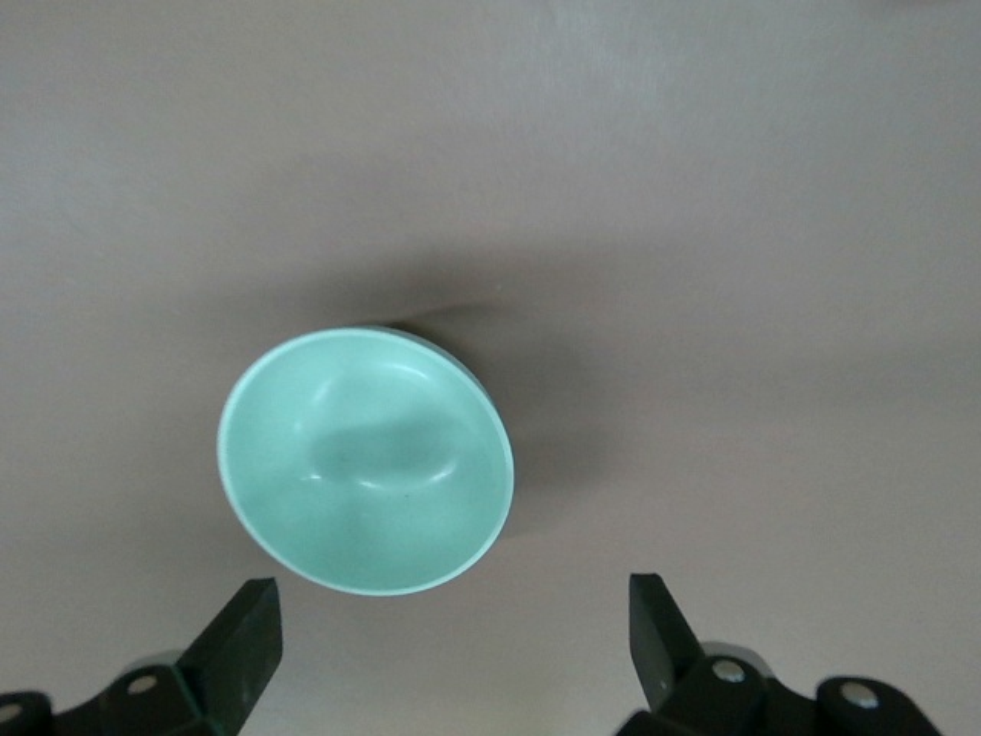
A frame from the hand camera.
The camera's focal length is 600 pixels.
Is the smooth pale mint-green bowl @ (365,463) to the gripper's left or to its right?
Left.

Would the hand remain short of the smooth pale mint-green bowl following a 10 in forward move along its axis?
No.

